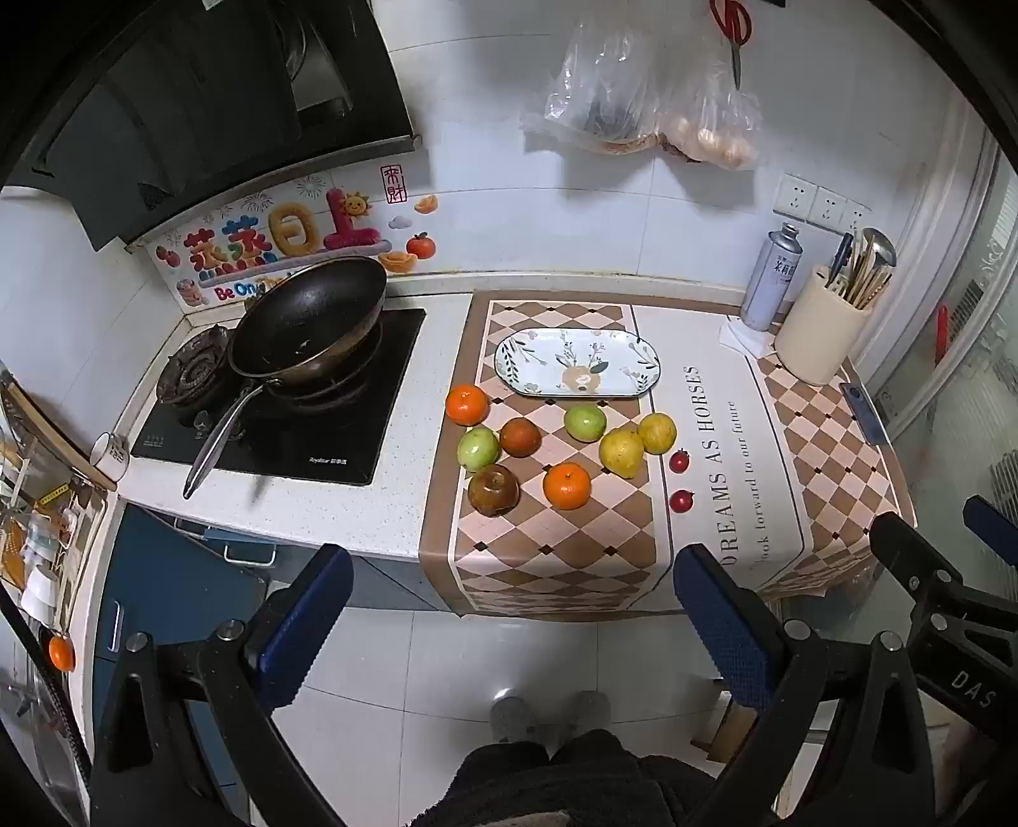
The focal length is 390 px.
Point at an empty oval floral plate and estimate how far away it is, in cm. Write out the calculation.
Position in the image: (578, 362)
Edge pixels: (493, 363), (660, 363)
Size in pixels = 660 - 493 = 167 px
Real size ≈ 28.2 cm
Depth = focal length * real size / size in pixels = 390 * 28.2 / 167 = 65.9 cm
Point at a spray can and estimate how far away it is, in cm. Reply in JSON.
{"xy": [770, 273], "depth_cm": 59.2}
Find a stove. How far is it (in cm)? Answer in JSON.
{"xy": [286, 407], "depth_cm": 63.3}
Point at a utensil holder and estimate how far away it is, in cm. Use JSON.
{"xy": [821, 336], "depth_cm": 53.3}
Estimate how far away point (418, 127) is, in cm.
50.2
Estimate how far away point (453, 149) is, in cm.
54.1
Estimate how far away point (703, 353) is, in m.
0.666
